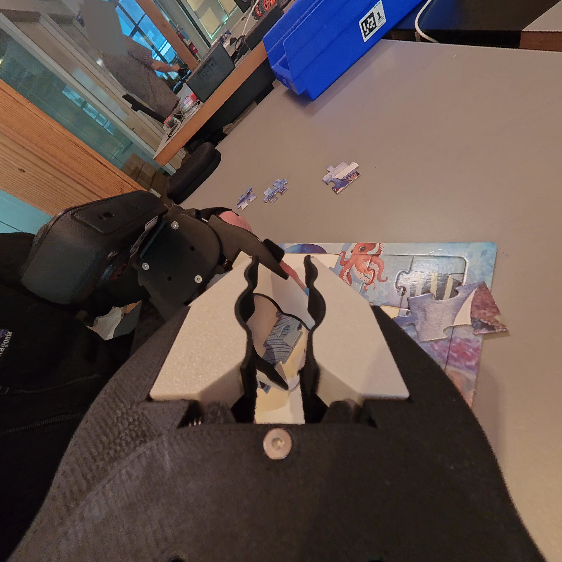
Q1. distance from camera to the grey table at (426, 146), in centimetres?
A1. I'd say 24.1 cm.

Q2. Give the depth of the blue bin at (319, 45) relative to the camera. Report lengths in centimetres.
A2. 39.4 cm or so.

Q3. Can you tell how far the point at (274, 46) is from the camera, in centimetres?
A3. The point at (274, 46) sits about 52.6 cm away.

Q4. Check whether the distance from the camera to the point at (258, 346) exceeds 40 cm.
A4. no

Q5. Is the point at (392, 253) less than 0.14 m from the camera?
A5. no

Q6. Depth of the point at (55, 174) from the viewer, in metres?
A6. Approximately 0.613 m.

